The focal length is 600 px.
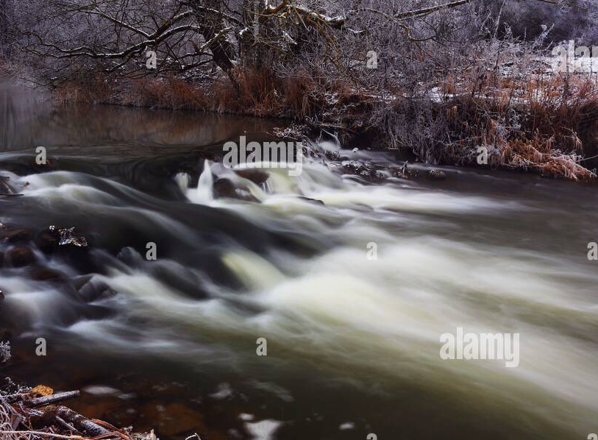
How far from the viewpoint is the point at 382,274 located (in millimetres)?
6077

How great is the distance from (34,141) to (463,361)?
27.9 ft

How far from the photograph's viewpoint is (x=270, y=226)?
7.13 meters

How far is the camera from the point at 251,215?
7.39m

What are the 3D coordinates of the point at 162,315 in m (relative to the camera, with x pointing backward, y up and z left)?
(-4.76, -0.76, 1.10)

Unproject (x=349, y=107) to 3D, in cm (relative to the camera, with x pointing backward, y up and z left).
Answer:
(-1193, 226, -100)

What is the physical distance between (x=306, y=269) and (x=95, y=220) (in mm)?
2363

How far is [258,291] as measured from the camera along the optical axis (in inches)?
216

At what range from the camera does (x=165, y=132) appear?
11.6 metres

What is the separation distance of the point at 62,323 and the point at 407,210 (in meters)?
5.20

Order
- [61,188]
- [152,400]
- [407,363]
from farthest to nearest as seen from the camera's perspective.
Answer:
[61,188], [407,363], [152,400]

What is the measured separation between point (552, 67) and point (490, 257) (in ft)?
22.2

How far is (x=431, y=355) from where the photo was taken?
444 centimetres

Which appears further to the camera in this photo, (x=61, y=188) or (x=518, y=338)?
(x=61, y=188)

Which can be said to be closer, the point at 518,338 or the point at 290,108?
the point at 518,338

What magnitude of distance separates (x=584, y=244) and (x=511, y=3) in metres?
12.1

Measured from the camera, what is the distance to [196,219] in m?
7.01

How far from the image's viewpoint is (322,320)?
4942 mm

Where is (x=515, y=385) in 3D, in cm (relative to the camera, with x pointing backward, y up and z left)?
(-408, -108, -142)

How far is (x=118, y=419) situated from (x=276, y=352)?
1345 mm

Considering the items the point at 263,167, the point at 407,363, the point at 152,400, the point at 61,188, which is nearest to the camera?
the point at 152,400

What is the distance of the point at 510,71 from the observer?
1100cm

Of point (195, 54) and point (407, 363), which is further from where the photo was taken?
point (195, 54)
